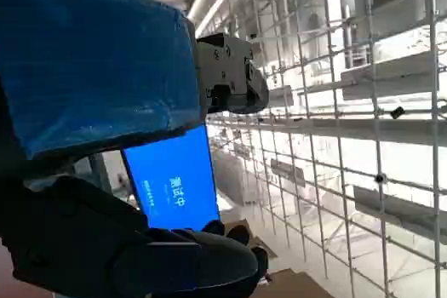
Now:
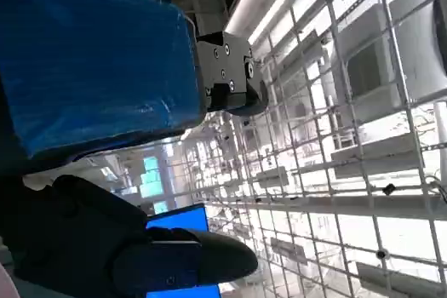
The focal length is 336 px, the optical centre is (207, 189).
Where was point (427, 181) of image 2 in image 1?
[439, 105]
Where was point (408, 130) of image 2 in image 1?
[427, 48]
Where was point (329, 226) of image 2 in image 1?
[331, 150]
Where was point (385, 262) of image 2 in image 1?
[382, 186]
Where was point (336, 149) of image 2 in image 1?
[347, 68]
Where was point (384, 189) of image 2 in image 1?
[392, 112]
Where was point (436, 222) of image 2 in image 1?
[440, 148]
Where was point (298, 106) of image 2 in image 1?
[311, 16]
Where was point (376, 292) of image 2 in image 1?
[369, 214]
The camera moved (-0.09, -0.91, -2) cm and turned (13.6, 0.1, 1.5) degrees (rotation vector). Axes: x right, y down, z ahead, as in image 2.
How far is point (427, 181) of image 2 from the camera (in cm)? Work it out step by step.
In image 1: (439, 105)
Lens distortion: small
With the camera's turn undone = (439, 105) rotated by (-13.6, -0.1, -1.5) degrees = (430, 181)
Shift in x = 430 − 427 = 3 px, too small to triangulate
Depth ≈ 230.5 cm
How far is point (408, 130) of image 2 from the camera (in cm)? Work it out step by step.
In image 1: (427, 48)
Lens distortion: small
With the camera's turn undone = (427, 48) rotated by (-13.6, -0.1, -1.5) degrees = (409, 130)
Shift in x = 409 − 408 = 1 px, too small to triangulate
Depth ≈ 240.7 cm
